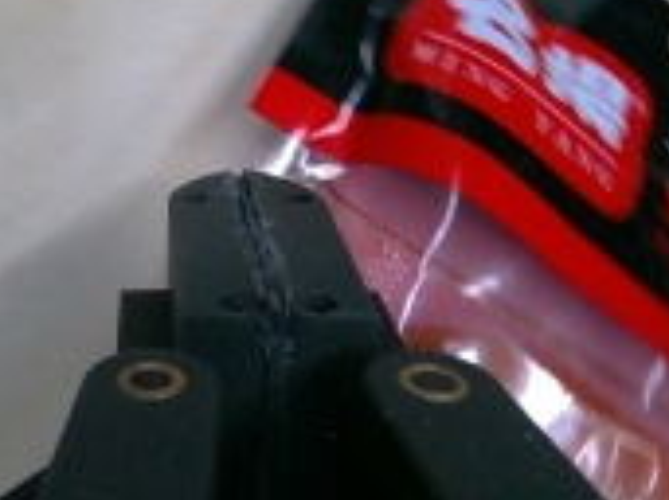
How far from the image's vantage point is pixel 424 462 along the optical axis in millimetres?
65

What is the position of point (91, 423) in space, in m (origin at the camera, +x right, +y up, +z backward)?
(-0.019, -0.013, -0.064)

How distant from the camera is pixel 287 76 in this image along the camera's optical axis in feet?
0.385

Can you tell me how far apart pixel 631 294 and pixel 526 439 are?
49mm

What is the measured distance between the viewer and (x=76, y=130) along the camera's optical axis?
125 mm

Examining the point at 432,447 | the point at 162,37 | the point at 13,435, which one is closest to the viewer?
the point at 432,447

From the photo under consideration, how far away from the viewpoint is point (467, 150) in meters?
0.108

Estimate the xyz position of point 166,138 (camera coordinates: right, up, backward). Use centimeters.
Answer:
(-2.6, 1.7, -12.9)

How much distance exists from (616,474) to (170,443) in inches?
2.56

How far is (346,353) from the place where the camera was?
8.0cm

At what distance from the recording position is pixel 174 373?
0.072 metres

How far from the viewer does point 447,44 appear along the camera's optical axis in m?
0.113

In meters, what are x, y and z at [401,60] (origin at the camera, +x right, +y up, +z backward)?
(0.008, 0.025, -0.112)

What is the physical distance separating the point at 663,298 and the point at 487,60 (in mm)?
37

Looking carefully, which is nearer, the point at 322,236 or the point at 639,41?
the point at 322,236

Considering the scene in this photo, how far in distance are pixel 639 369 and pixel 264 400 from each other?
5.3cm

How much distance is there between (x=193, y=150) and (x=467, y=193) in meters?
0.044

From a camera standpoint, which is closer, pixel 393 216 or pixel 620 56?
pixel 393 216

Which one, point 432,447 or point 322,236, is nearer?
point 432,447

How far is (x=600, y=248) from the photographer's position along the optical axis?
4.42 inches

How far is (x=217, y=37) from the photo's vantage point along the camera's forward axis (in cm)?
13.6

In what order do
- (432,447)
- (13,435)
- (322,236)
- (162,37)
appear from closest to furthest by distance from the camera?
(432,447)
(322,236)
(13,435)
(162,37)

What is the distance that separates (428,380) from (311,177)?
4.4 centimetres
